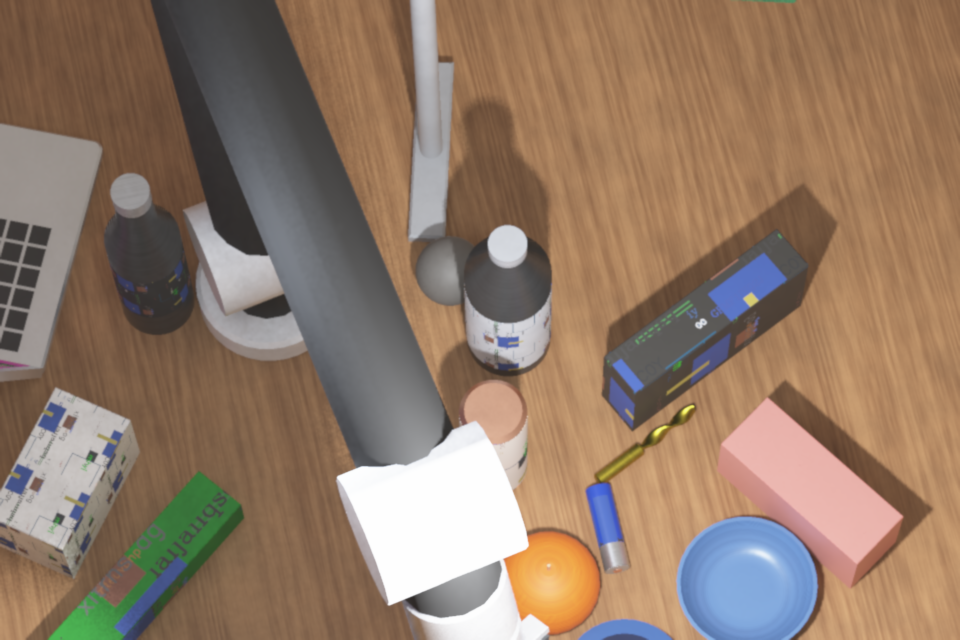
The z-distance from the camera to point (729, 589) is 293cm.
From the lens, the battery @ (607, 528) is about 294cm away.
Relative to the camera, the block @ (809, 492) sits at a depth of 290cm.
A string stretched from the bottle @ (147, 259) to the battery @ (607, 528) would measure 42cm.
